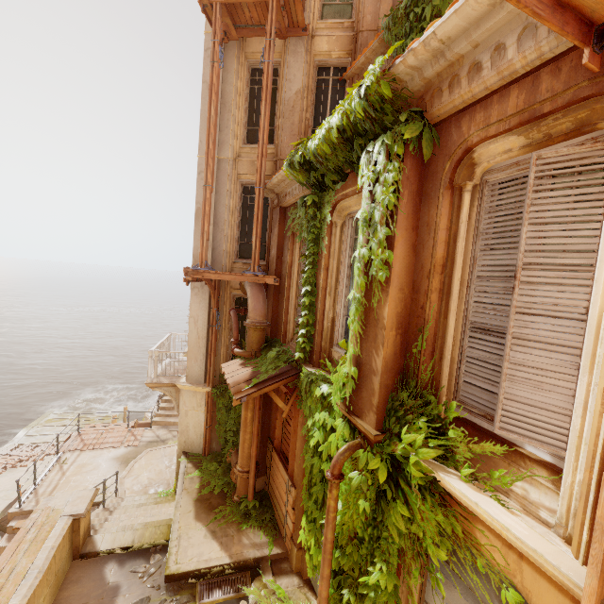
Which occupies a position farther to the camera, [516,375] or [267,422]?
[267,422]

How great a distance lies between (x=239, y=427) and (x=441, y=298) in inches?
333

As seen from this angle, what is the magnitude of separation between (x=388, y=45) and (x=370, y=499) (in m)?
10.3

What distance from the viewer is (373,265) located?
397cm

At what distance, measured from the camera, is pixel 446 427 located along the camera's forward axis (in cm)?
331

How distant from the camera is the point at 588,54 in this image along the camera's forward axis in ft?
6.95

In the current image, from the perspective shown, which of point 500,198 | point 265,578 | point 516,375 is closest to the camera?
point 516,375

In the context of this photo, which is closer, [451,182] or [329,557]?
[451,182]

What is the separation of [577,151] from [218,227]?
9.33 meters

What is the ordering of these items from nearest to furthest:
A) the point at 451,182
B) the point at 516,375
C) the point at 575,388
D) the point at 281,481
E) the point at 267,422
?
the point at 575,388
the point at 516,375
the point at 451,182
the point at 281,481
the point at 267,422

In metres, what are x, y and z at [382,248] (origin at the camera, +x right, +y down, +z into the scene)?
(1.02, -0.68, 3.83)

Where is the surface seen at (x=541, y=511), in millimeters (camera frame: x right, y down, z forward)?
(2044, 1786, 2580)

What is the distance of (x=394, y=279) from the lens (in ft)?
12.4

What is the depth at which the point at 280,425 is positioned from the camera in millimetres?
8555

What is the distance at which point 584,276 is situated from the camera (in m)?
2.44

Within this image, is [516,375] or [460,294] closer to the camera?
[516,375]

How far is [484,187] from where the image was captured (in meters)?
3.31

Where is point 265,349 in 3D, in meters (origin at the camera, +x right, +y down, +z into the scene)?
(-0.98, 1.29, 8.17)

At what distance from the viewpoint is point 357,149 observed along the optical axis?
14.8ft

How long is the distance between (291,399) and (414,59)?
6.11 metres

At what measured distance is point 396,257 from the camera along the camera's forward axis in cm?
376

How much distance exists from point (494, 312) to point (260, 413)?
7371 mm

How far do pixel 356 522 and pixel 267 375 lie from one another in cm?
327
